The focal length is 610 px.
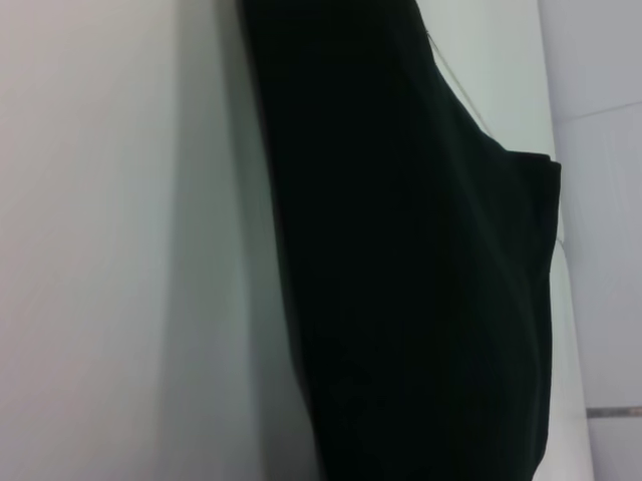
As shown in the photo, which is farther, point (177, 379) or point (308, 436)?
point (308, 436)

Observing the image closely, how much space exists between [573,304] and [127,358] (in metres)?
0.70

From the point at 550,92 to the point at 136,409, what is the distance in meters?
0.82

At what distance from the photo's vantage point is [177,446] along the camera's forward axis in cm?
15.7

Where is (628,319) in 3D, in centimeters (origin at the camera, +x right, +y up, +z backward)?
(36.3, -8.7, -71.3)

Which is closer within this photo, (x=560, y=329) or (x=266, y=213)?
(x=266, y=213)

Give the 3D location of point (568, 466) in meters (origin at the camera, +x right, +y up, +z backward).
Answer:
(0.237, -0.208, -0.575)

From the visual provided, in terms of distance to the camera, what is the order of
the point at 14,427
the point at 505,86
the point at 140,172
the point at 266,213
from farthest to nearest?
the point at 505,86
the point at 266,213
the point at 140,172
the point at 14,427

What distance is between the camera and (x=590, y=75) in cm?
81.3

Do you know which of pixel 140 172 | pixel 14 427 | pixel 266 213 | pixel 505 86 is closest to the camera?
pixel 14 427

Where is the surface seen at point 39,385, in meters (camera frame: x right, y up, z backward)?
(-0.057, -0.029, -0.128)

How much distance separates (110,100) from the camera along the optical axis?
0.16 meters

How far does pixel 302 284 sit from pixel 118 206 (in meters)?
0.07

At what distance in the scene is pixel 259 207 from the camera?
0.673ft

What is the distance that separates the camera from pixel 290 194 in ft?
0.69

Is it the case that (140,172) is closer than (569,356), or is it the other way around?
(140,172)

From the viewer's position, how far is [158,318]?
0.521 feet

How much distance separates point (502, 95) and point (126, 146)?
48.8 cm

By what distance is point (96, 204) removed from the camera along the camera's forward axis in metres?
0.15

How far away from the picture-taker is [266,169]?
0.21 meters

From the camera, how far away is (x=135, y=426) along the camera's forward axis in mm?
147
